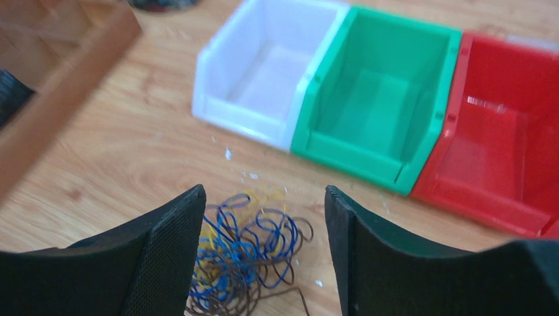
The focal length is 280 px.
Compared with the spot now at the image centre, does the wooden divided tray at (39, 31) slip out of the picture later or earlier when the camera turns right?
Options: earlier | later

earlier

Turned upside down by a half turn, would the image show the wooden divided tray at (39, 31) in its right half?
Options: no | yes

yes

